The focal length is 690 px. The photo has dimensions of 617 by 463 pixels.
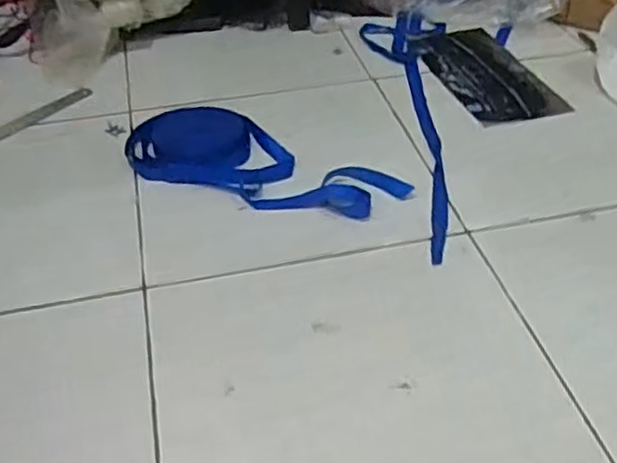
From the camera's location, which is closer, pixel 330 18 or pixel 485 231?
pixel 485 231

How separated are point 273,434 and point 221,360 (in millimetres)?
109

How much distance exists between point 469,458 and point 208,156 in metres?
0.556

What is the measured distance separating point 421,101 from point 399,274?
0.387 m

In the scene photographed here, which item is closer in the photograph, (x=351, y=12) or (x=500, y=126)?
(x=500, y=126)

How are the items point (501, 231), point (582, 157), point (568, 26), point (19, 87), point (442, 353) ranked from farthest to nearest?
point (568, 26), point (19, 87), point (582, 157), point (501, 231), point (442, 353)

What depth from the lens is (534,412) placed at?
67.6 cm

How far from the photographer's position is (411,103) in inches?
43.41

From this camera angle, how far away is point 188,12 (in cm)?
124.5

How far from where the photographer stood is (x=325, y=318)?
0.769 m

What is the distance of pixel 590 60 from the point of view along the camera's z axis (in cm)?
116.2

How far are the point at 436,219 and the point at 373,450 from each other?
348 millimetres

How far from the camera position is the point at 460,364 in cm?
71.8

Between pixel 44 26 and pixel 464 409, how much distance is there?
94.1cm

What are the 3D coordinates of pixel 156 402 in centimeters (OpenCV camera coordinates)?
(-15.2, 17.1, 69.2)

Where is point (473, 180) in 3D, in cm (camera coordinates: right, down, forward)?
(22.5, -6.9, 94.6)

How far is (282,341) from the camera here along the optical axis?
2.437 feet

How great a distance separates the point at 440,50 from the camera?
1.219 m

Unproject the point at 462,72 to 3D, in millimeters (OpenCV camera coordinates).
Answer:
(259, -268, 1169)

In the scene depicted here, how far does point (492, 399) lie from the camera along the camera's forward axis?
68.8 centimetres

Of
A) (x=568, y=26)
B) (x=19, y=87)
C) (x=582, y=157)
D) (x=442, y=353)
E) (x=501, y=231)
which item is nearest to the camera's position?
(x=442, y=353)

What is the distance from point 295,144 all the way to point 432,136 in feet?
0.671

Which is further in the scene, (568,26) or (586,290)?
(568,26)
